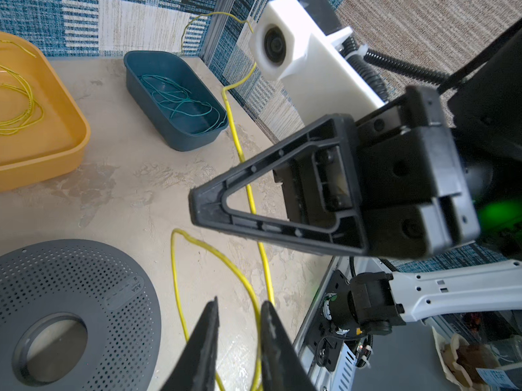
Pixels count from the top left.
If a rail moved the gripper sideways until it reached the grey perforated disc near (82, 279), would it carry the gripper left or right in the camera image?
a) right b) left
b) left

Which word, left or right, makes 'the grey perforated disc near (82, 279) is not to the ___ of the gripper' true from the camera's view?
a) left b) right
b) right

